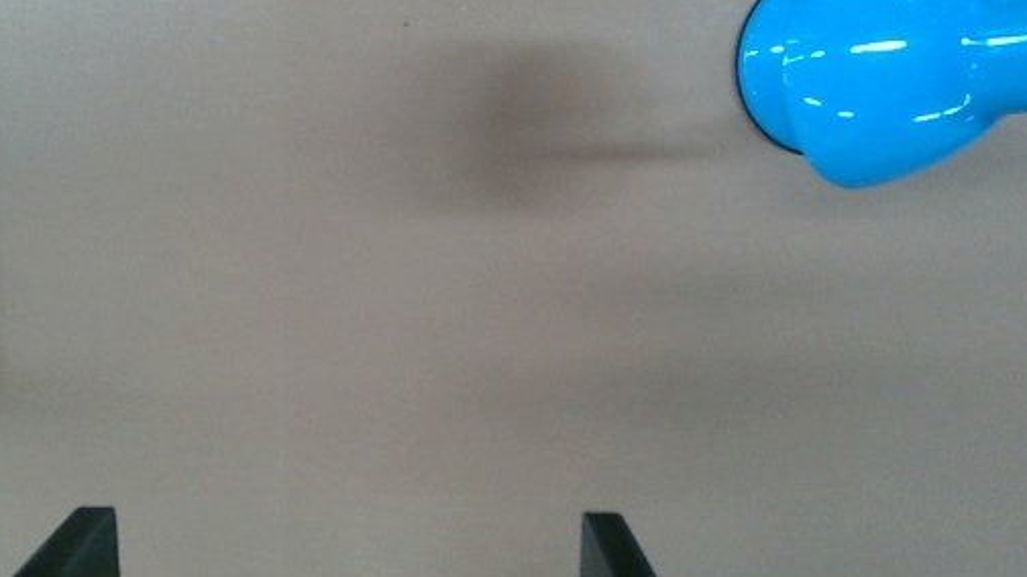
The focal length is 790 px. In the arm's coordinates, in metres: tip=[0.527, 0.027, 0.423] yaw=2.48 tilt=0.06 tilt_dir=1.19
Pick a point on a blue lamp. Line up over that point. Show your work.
Blue lamp: at (895, 45)
Going straight down, the gripper lands at: (378, 222)
Offset right in the picture ~ 0.218 m
Offset up in the picture ~ 0.108 m
Picture right, in the arm's axes = (cos(yaw), sin(yaw)) = (cos(2.48), sin(2.48)) = (-0.789, 0.614)
Picture up, in the arm's axes = (-sin(yaw), cos(yaw)) = (-0.614, -0.789)
Move = offset right * picture right + offset up * picture up = 0.218 * (-0.789, 0.614) + 0.108 * (-0.614, -0.789) = (-0.238, 0.049) m
Goal = tip + move = (0.527, 0.027) + (-0.238, 0.049) = (0.289, 0.076) m
Distance to move = sqrt((-0.238)**2 + 0.049**2) = 0.243 m
Lined up before the move (within 0.02 m)? 0.243 >= 0.02, so no
